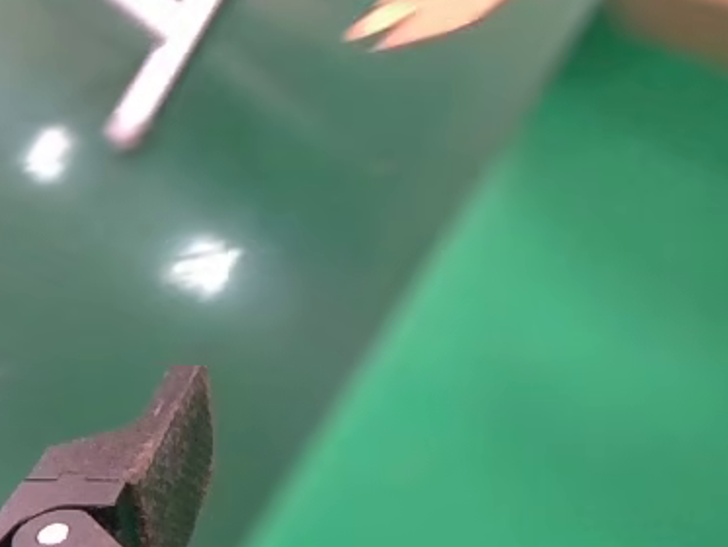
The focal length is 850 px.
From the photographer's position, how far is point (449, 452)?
1.100ft

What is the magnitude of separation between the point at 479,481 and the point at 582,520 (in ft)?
0.15

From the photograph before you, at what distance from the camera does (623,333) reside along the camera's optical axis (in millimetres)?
310

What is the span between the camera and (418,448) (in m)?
0.34

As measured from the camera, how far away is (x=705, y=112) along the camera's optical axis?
32.1 cm

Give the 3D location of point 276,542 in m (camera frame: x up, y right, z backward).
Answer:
(-0.119, -0.038, -0.371)

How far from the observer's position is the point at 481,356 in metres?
0.34

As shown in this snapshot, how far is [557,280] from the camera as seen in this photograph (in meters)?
0.33

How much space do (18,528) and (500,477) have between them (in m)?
0.23

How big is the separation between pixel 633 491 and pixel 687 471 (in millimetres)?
20

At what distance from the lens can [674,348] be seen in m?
0.30

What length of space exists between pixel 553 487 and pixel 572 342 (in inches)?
2.19

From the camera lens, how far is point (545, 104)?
1.202ft

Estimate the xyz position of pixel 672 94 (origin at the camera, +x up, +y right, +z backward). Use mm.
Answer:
(70, 122, -332)

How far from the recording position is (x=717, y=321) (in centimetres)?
29.1

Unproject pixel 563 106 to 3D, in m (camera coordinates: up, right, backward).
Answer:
(0.070, 0.085, -0.361)

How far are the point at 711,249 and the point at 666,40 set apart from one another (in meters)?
0.09

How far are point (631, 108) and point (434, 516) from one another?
18.2 cm
